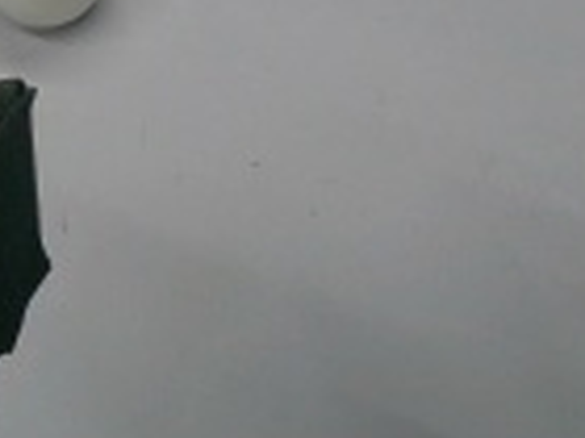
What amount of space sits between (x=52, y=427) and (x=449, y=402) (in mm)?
58

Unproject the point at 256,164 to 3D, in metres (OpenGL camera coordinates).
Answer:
(-0.006, 0.010, -0.162)

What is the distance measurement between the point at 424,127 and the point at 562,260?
35 mm

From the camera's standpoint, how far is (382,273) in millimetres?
147

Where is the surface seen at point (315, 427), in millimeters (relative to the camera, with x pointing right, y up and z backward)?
(3, -29, -133)

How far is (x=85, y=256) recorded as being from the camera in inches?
6.04

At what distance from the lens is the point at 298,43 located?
17.9 centimetres

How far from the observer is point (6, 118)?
88mm

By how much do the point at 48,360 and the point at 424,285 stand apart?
60 millimetres

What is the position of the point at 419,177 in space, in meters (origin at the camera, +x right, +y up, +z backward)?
(0.022, 0.007, -0.157)

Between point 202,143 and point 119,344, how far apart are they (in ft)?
0.14

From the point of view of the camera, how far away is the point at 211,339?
142 millimetres

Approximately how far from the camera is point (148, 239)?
155 mm

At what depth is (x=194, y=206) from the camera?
0.16 m

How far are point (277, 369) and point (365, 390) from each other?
0.01 m

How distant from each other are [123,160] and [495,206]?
0.217ft

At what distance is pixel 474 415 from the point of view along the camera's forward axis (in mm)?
132

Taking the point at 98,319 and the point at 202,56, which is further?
the point at 202,56

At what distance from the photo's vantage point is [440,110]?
0.542 ft
